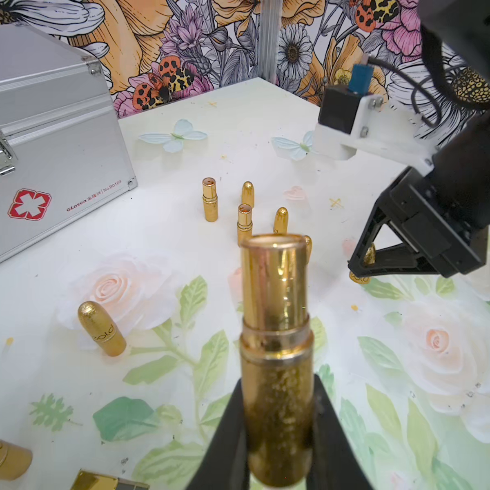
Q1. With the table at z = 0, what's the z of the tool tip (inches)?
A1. The drop is 7.1 in.

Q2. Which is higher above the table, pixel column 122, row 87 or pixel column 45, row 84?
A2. It's pixel column 45, row 84.

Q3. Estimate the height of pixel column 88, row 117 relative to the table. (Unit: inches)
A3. Its height is 4.5 in.

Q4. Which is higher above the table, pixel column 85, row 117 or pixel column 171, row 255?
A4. It's pixel column 85, row 117.

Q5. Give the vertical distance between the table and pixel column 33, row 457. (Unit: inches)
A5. It's 0.0 in up.

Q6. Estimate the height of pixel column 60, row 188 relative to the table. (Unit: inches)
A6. Its height is 2.1 in.

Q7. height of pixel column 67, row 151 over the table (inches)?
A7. Its height is 3.5 in.

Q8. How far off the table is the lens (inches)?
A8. It's 11.2 in up.

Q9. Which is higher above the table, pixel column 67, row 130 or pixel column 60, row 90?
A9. It's pixel column 60, row 90.

